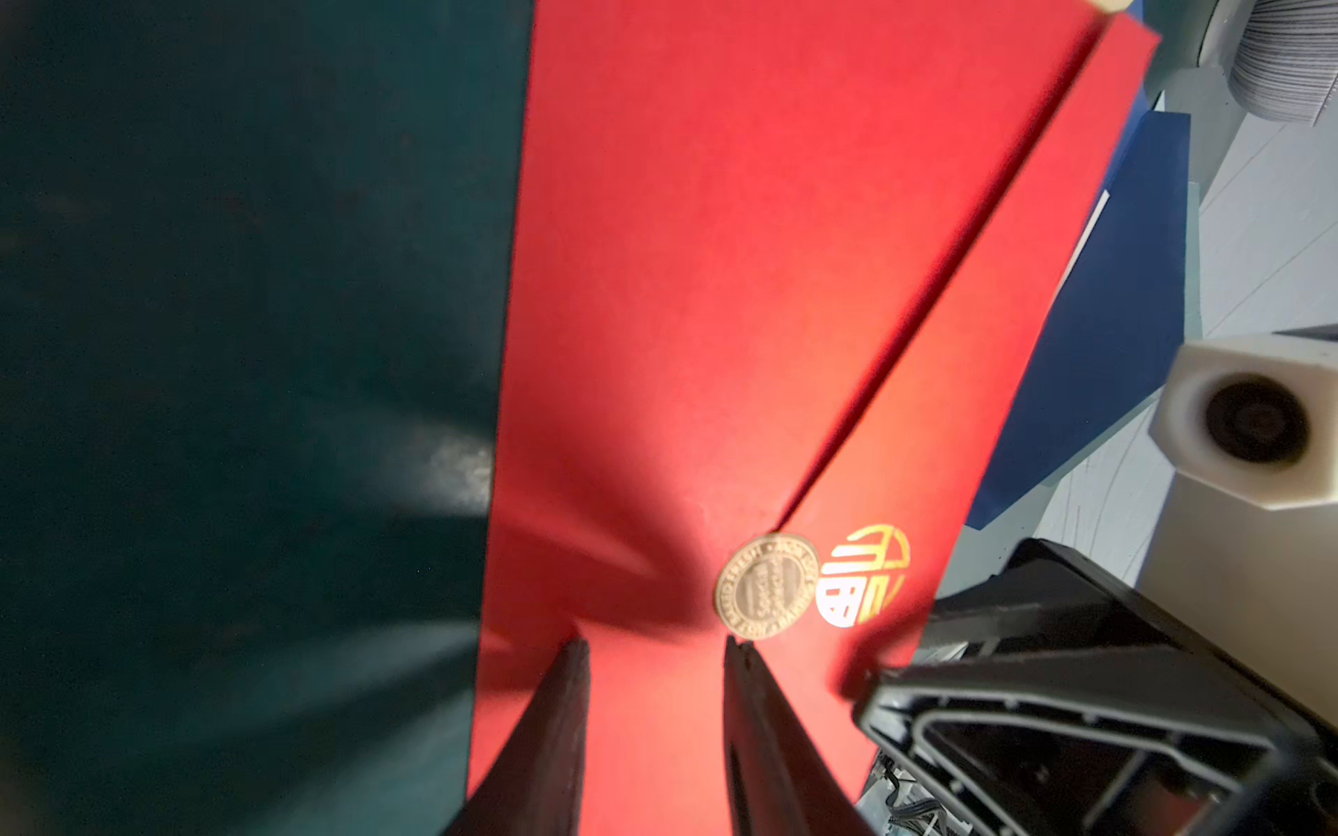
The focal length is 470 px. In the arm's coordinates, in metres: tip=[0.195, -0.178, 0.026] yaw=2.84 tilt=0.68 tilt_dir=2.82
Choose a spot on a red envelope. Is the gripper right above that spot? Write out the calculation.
Red envelope: pixel (791, 164)
Where the gripper would land: (647, 651)
Offset right in the image ≈ 0.025 m
Offset up in the image ≈ 0.086 m
Image right, in the arm's axes = (cos(yaw), sin(yaw)) = (cos(2.84), sin(2.84)) = (-0.955, 0.297)
Image up, in the arm's axes = (-sin(yaw), cos(yaw)) = (-0.297, -0.955)
Move = offset right × image right + offset up × image up = 0.025 × (-0.955, 0.297) + 0.086 × (-0.297, -0.955) = (-0.049, -0.075) m
Target = tip + move = (0.195, -0.178) + (-0.049, -0.075) = (0.146, -0.253) m
Distance to move = √((-0.049)² + (-0.075)²) = 0.090 m
Lined up (within 0.02 m)? 0.090 ≥ 0.02, so no
